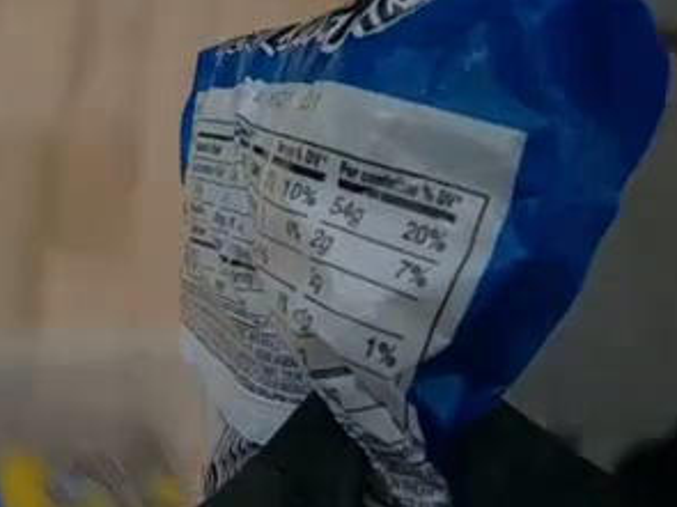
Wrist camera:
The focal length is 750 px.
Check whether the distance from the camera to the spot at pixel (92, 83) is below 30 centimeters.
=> no
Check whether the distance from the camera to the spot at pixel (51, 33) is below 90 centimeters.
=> yes
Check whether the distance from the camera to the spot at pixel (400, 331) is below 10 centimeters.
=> yes
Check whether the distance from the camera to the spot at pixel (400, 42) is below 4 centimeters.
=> no
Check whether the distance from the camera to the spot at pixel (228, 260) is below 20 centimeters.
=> yes
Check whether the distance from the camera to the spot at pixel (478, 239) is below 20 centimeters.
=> yes
